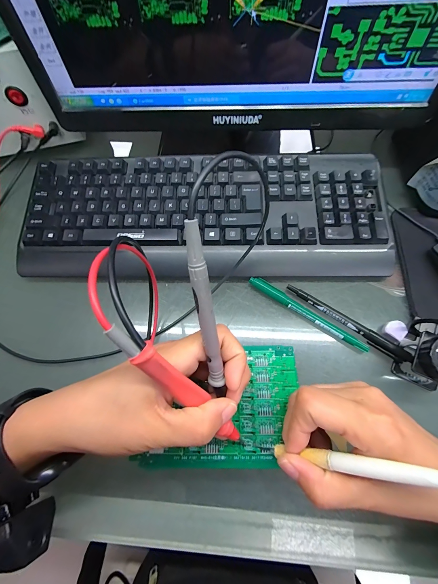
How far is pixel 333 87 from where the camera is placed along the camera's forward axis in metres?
0.260

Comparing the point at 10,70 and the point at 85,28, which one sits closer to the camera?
the point at 85,28

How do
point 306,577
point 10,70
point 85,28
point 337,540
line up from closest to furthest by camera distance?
point 337,540 < point 85,28 < point 10,70 < point 306,577

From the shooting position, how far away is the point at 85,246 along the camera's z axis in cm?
29.4

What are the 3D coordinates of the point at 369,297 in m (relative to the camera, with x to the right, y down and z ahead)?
(0.172, 0.006, 0.281)

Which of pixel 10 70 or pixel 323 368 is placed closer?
pixel 323 368

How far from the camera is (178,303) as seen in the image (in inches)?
11.24

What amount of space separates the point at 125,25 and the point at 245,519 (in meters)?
0.458

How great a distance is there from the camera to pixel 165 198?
0.296 metres

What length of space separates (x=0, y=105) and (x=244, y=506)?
1.748 feet

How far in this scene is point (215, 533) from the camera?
21.2 centimetres

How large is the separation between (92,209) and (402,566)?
452 mm

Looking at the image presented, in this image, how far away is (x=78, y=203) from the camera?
0.300 metres

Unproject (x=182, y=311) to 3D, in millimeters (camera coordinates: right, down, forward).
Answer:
(-42, 22, 280)

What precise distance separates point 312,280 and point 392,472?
19.4 centimetres

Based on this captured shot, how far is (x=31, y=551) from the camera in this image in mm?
162

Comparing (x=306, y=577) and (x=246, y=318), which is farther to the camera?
(x=306, y=577)

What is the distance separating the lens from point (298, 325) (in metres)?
0.269

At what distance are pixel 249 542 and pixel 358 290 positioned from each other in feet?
0.862

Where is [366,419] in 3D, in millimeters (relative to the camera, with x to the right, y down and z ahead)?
(85, 74, 143)

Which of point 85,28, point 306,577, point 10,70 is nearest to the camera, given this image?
point 85,28

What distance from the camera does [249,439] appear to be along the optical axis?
19.5cm

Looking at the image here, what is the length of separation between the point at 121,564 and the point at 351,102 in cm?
67.7
